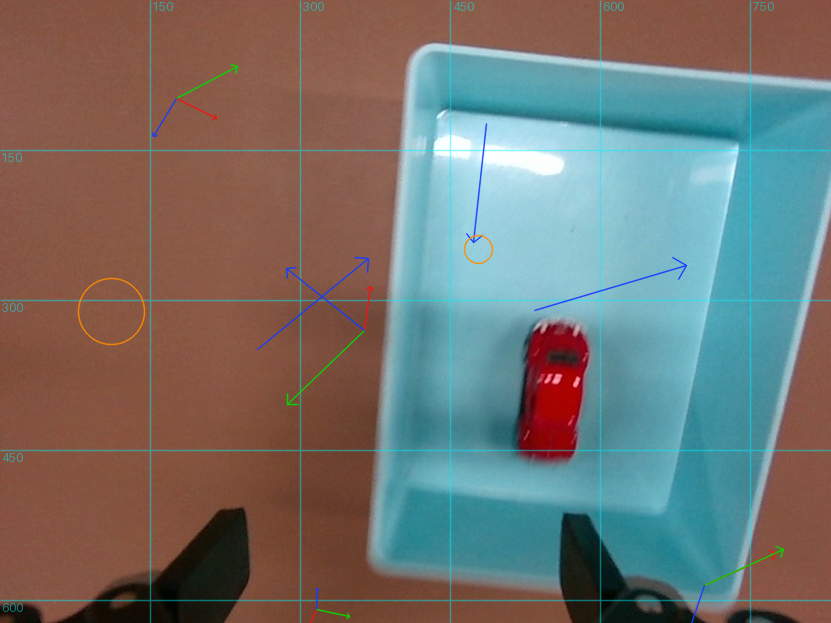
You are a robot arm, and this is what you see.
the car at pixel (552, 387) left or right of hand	Right.
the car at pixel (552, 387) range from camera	0.366m.
